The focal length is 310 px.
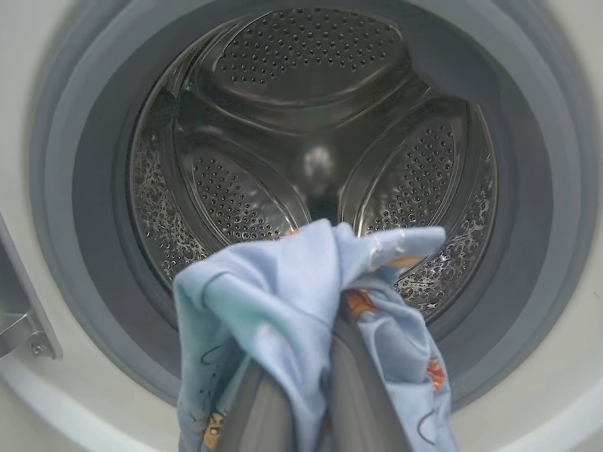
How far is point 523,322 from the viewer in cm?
20.0

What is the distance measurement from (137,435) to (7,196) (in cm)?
22.5

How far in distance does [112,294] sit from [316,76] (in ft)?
1.256

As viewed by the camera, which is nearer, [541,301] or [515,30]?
[515,30]

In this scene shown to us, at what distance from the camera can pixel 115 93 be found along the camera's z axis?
0.538 ft

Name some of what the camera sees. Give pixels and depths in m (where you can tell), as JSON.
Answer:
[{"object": "shiny drum", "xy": [305, 126], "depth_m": 0.477}, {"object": "blue clothes", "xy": [279, 295]}]

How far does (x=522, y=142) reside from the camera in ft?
0.587

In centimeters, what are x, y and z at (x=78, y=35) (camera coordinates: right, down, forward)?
(-10.6, -9.1, 14.5)

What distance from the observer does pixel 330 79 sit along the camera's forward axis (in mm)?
449

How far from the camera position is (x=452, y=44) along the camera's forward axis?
160mm

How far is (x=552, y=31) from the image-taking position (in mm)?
138

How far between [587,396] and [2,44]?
436mm

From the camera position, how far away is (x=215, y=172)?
0.529 m

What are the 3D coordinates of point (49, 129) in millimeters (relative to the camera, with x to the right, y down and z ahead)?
(-135, -52, 163)

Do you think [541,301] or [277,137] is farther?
[277,137]

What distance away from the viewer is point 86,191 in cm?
18.8

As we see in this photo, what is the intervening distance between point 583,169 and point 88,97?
0.871ft
